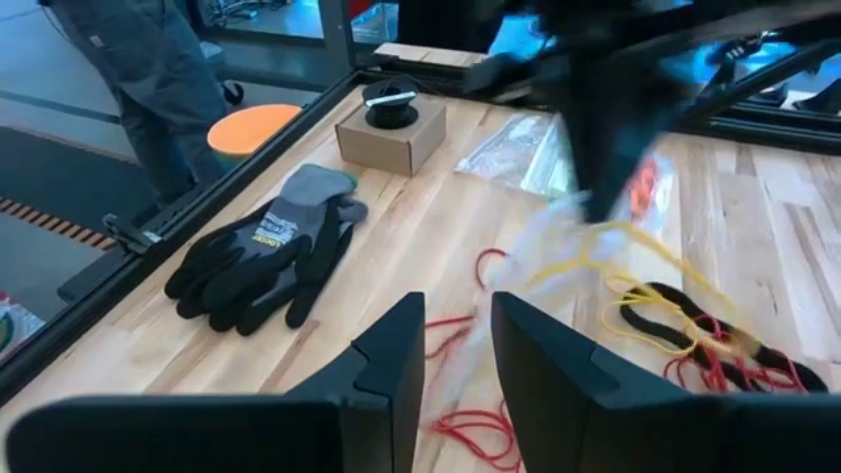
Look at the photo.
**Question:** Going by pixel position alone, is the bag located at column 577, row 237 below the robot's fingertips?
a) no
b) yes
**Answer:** a

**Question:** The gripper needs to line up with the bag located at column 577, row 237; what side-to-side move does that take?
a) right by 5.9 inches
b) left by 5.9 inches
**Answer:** a

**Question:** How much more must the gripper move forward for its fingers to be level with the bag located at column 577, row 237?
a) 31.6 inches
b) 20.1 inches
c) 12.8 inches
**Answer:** c

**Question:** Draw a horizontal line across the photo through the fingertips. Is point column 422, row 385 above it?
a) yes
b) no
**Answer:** b

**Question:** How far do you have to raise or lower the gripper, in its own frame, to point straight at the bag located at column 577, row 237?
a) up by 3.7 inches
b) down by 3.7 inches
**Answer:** b

